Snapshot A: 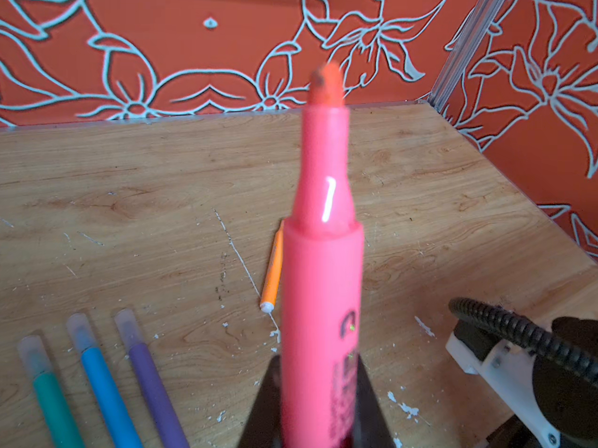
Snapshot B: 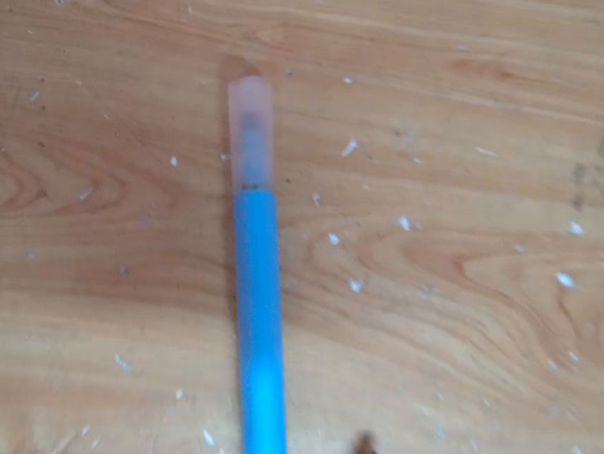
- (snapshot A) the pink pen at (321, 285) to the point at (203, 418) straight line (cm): 28.8
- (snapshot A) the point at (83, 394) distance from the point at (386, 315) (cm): 30.2
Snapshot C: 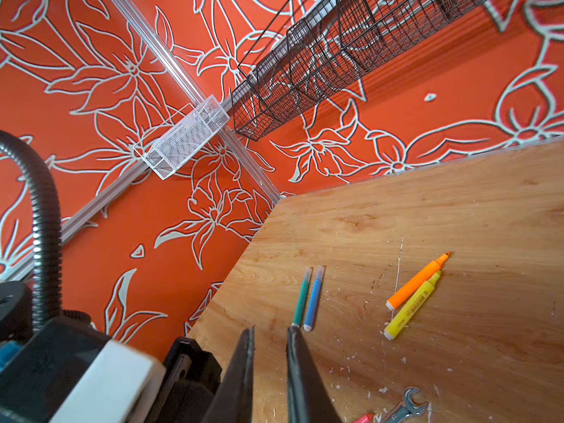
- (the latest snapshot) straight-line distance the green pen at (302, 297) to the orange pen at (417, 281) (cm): 22.4
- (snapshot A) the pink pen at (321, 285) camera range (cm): 5.6
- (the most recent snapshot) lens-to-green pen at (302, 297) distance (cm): 50.9
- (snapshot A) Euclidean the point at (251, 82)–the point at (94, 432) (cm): 49.0
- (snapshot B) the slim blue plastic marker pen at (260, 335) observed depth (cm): 15.6
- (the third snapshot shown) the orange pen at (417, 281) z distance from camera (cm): 37.6
